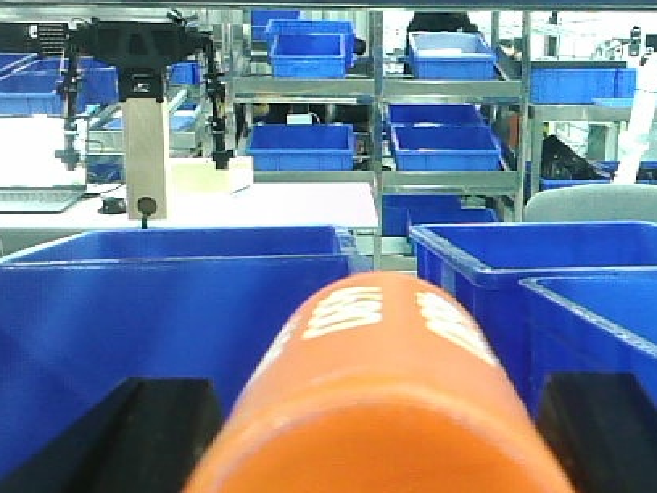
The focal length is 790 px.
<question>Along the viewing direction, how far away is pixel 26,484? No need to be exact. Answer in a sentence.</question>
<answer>It's roughly 0.10 meters from the lens.</answer>
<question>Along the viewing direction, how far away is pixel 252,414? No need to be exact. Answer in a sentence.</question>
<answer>It's roughly 0.09 meters from the lens.</answer>
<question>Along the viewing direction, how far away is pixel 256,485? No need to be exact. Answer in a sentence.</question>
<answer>It's roughly 0.09 meters from the lens.</answer>
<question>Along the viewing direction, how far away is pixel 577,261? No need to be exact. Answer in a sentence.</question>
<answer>It's roughly 1.09 meters from the lens.</answer>
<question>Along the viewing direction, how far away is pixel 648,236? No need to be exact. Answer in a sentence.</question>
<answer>It's roughly 1.06 meters from the lens.</answer>
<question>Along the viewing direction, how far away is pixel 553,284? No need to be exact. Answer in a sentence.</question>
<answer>It's roughly 0.63 meters from the lens.</answer>
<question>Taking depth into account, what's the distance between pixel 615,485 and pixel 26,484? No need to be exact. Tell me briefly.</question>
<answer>Close to 0.07 meters.</answer>
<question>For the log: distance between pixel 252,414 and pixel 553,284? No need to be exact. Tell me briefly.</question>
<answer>Around 0.57 meters, point to point.</answer>
